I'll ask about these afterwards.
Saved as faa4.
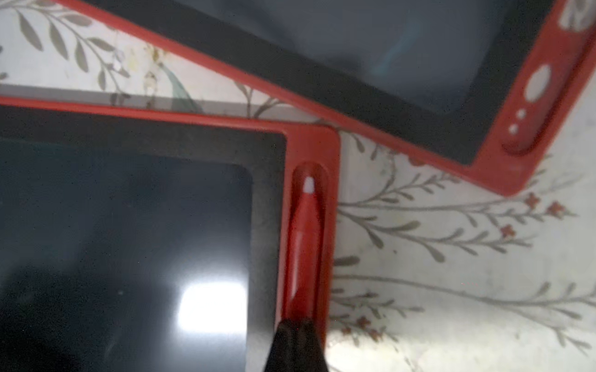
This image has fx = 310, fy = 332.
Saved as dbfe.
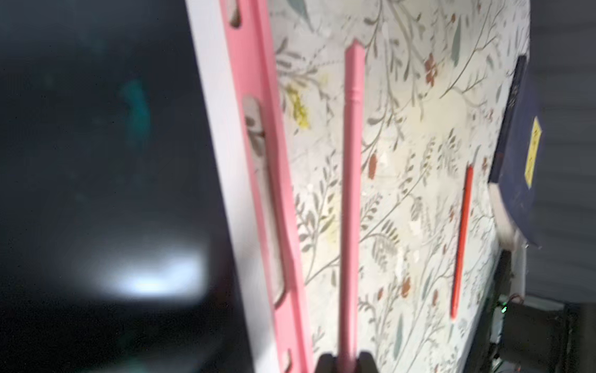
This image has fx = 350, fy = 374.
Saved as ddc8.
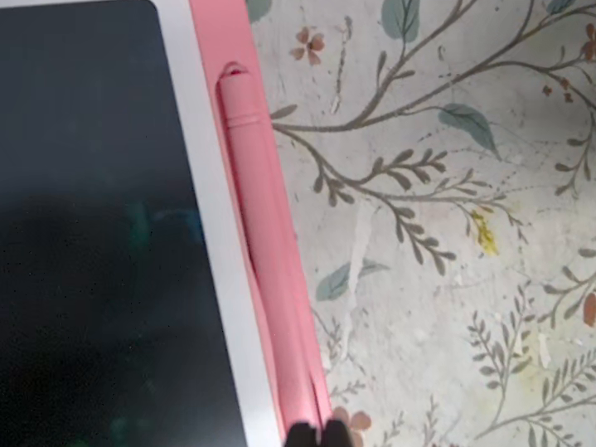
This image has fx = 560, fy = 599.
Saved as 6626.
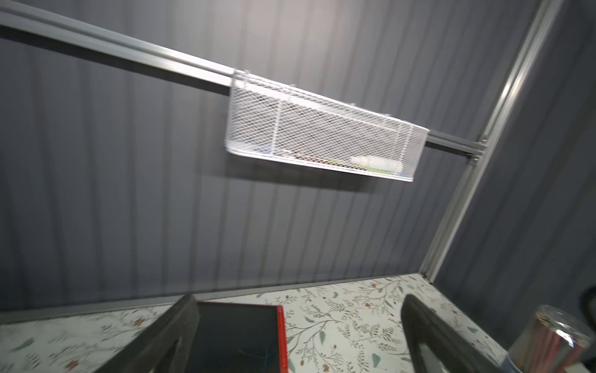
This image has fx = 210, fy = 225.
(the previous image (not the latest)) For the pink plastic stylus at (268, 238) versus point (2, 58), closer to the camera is point (2, 58).
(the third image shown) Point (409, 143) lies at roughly 6.7 inches from the camera.
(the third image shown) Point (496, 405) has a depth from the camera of 7.2 inches.
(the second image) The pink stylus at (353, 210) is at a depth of 2.9 inches.
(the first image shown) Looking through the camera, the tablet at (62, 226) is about 3.9 inches away.
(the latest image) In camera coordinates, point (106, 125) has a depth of 13.8 inches.
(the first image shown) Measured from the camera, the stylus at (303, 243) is 3.6 inches away.
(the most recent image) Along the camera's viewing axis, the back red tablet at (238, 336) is 16.6 inches out.
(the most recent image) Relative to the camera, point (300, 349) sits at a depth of 16.9 inches.
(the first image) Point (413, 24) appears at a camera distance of 2.9 inches.
